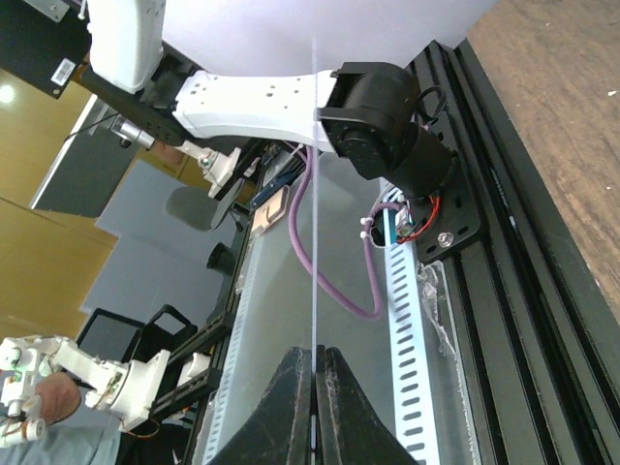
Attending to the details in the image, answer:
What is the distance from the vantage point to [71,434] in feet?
2.63

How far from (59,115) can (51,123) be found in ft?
0.25

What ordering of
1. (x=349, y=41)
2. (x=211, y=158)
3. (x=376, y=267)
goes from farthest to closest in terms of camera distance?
(x=211, y=158) → (x=349, y=41) → (x=376, y=267)

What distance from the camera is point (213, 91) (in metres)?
0.40

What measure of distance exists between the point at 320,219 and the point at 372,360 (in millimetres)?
297

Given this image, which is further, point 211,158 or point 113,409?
point 211,158

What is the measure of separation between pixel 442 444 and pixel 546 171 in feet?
0.74

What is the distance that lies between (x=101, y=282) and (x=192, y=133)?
2.89m

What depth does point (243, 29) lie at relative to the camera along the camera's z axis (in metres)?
0.61

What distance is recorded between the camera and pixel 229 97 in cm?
39.3

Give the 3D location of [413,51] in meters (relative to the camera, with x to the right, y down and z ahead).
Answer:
(0.171, -0.294, 0.612)

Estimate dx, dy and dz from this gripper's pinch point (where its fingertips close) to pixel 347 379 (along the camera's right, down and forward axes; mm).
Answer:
(6, -6, -21)

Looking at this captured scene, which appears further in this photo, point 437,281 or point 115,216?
point 115,216

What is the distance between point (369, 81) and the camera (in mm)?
328

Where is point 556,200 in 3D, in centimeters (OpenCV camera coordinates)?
(18.9, -2.5, 28.5)

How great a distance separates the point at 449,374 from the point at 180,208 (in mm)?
1773

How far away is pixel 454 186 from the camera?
0.37m

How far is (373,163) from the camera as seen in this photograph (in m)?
0.35

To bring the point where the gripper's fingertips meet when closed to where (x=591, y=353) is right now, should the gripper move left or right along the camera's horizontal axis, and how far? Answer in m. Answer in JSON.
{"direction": "right", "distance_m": 0.167}

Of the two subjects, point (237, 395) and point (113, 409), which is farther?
point (113, 409)

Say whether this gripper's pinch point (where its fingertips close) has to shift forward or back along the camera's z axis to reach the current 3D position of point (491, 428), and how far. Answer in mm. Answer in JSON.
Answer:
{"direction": "forward", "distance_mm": 147}

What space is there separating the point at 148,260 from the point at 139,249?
0.11 meters

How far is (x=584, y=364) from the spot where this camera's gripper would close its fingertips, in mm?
211

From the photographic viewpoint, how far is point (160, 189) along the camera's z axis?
10.254 ft

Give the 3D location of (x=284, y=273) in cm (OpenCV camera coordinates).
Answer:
(-3.9, 6.8, 62.9)

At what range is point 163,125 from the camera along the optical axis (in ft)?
1.43

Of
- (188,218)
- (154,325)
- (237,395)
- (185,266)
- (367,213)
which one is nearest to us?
(367,213)
